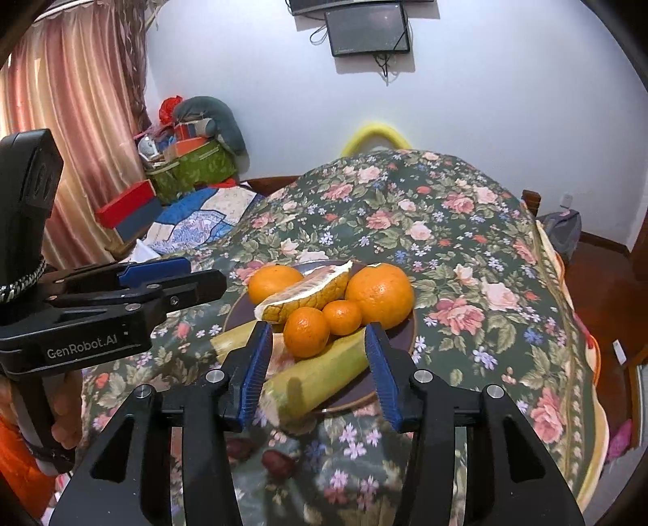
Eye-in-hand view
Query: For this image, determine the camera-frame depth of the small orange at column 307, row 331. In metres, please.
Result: The small orange at column 307, row 331 sits about 0.170 m away.
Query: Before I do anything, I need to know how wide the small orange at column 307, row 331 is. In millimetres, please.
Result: I'd estimate 33 mm.
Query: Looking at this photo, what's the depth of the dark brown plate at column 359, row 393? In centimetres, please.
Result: It's 17.7 cm away.
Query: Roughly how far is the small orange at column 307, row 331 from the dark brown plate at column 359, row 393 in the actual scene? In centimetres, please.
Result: My estimate is 6.7 cm.
